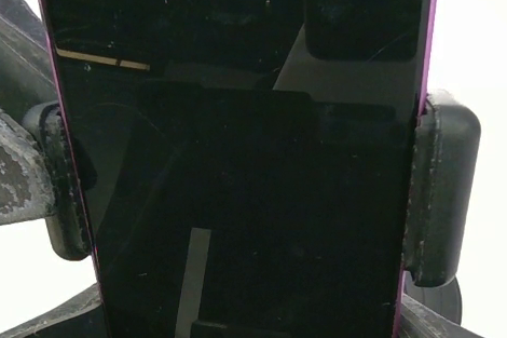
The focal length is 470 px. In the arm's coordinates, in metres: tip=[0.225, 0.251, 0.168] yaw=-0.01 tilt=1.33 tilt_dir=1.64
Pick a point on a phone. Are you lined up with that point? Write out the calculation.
Phone: at (241, 106)
Going straight down, the gripper lands at: (250, 293)
Offset right in the picture ~ 0.022 m
Offset up in the picture ~ 0.014 m
Picture right, in the arm's axes = (cos(yaw), sin(yaw)) = (cos(-0.01), sin(-0.01)) = (1.000, -0.010)
Picture up, in the arm's axes = (-sin(yaw), cos(yaw)) = (0.010, 1.000)
Move = offset right * picture right + offset up * picture up = 0.022 * (1.000, -0.010) + 0.014 * (0.010, 1.000) = (0.022, 0.014) m
Target = tip + move = (0.225, 0.251) + (0.022, 0.014) = (0.247, 0.265) m
Length of the move = sqrt(0.022**2 + 0.014**2) = 0.026 m
Lined up (within 0.02 m)? 0.026 >= 0.02, so no
